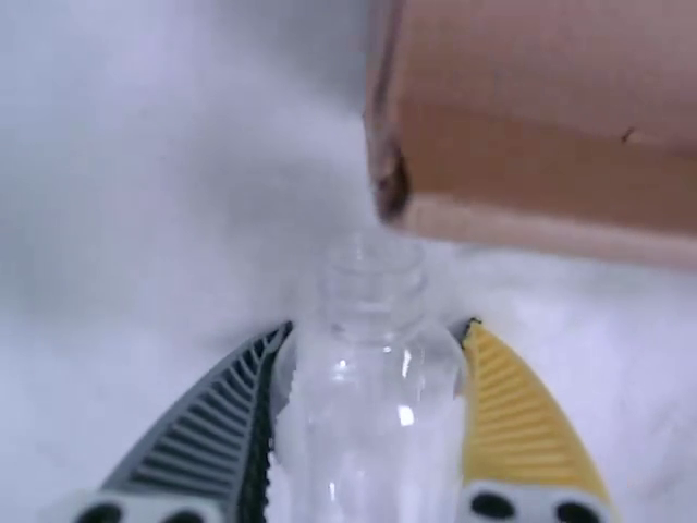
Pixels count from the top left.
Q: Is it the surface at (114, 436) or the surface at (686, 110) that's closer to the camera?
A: The surface at (686, 110).
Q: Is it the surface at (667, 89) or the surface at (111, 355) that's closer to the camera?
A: The surface at (667, 89).
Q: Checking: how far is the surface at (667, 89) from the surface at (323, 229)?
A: 7 cm.
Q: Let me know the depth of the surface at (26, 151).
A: 10 cm.
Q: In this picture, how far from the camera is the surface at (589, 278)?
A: 11 cm.
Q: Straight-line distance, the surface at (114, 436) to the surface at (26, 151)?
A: 8 cm.
